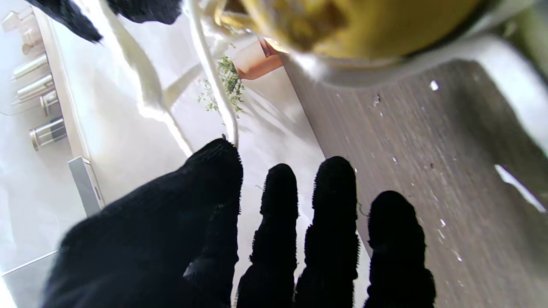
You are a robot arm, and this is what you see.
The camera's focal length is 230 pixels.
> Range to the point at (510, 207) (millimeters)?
around 82mm
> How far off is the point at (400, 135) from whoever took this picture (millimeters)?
around 140mm
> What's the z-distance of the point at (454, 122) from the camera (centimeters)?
around 9.3cm
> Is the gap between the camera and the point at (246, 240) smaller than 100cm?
yes
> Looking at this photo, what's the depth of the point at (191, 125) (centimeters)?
around 55.5cm
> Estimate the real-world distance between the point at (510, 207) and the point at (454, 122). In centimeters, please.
around 3.6cm
